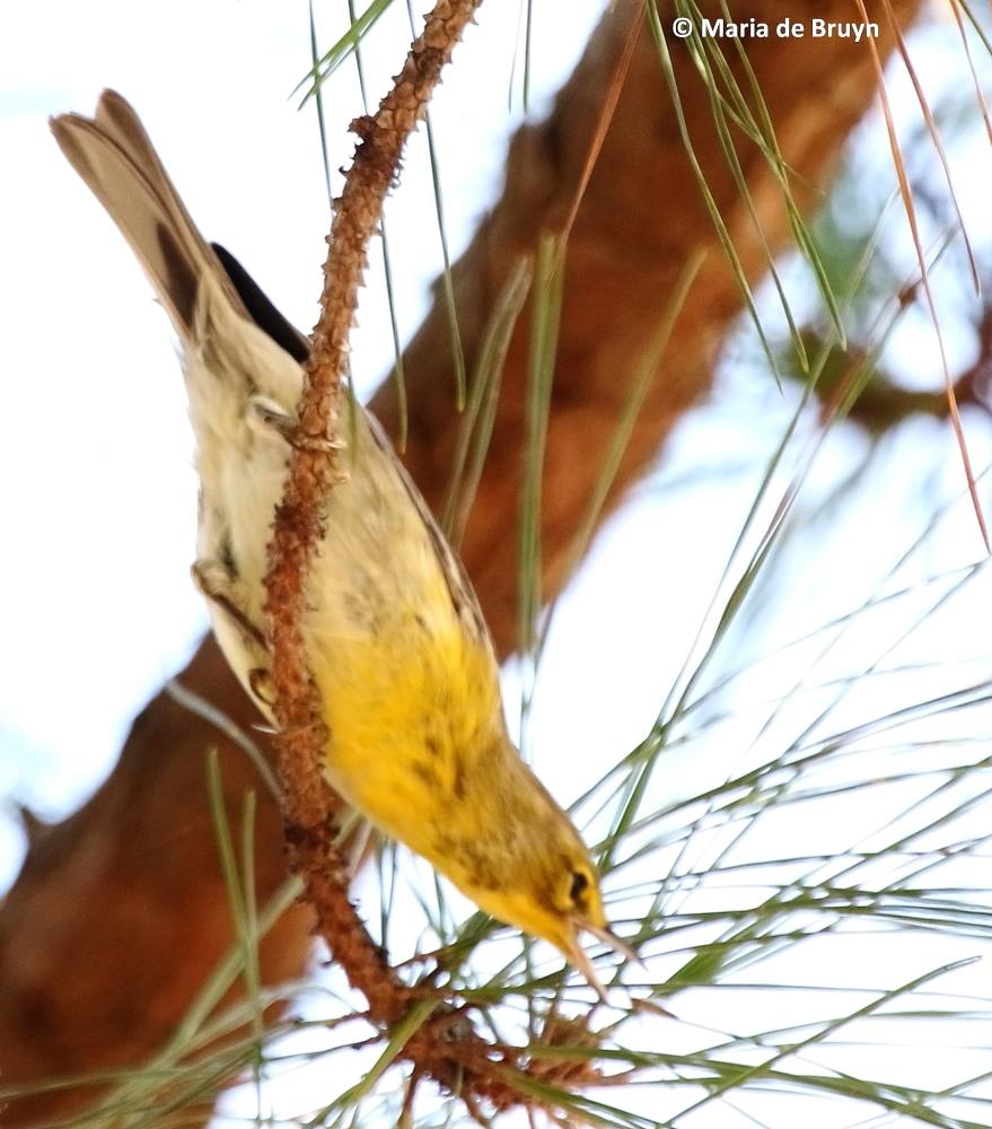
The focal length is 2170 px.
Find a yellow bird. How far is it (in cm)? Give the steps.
Pixel: (356, 585)
Opposite edges: (85, 117), (599, 991)
Span in pixels = √((599 - 85)² + (991 - 117)²) = 1014 px
Actual span ≈ 13.2 cm
Depth = focal length · actual span / span in pixels = 2170 · 13.2 / 1014 = 28.2 cm
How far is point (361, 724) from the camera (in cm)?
27.2
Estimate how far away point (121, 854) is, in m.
0.307
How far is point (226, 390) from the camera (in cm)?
29.4
